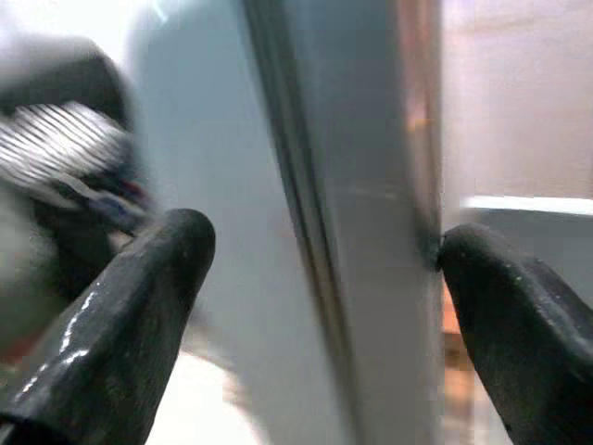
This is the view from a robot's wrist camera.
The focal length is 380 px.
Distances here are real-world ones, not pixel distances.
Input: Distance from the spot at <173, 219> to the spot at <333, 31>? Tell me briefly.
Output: roughly 5.6 cm
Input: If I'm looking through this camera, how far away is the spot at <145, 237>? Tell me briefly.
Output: Maybe 7.9 cm.
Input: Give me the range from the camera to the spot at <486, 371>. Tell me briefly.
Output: About 7.8 cm from the camera.
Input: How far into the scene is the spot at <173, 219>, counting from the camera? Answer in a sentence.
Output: I'd say 8.9 cm.
